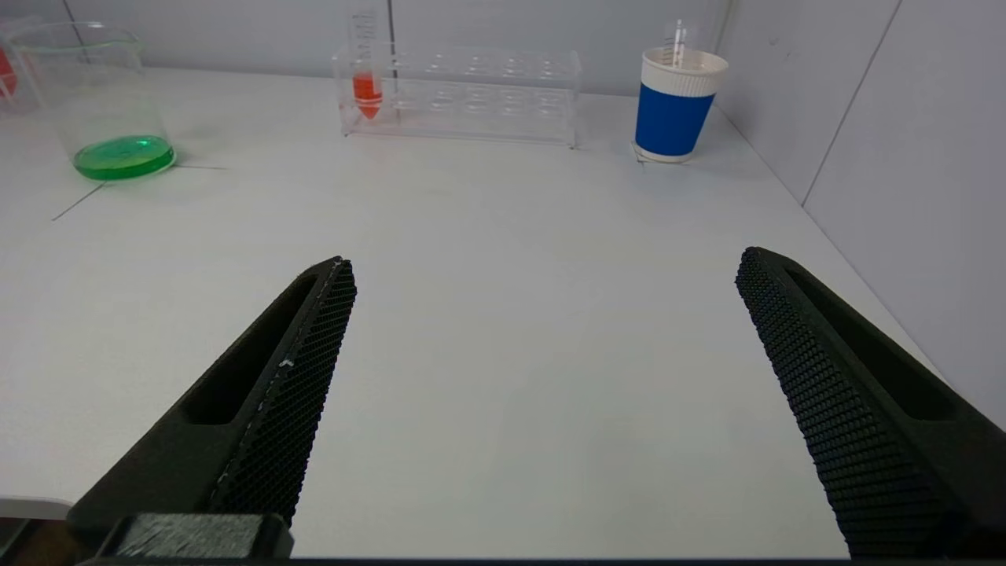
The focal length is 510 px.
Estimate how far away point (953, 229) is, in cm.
29.9
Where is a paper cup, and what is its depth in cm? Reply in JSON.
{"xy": [679, 89], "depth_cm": 45.0}
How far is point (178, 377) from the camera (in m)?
0.266
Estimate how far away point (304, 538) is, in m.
0.206
